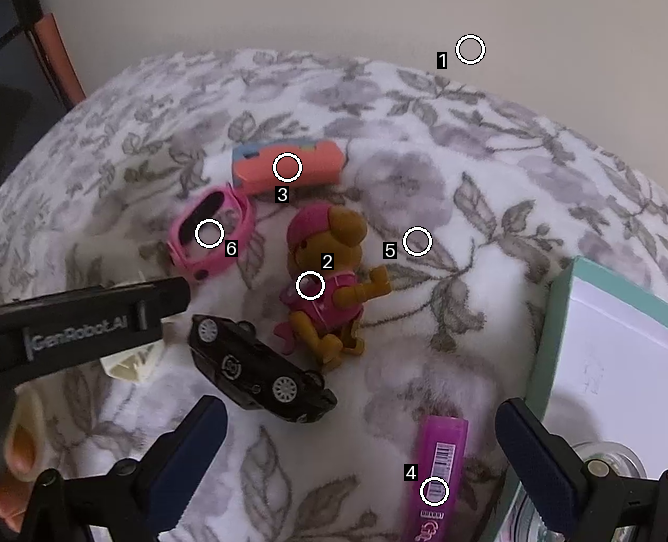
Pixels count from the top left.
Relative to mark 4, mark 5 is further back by 0.076 m.
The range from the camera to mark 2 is 0.146 m.
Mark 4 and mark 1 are 0.376 m apart.
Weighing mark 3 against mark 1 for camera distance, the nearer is mark 3.
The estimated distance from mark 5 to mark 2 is 0.072 m.
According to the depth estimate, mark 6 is 0.202 m from the camera.
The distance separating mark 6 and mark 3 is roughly 0.066 m.
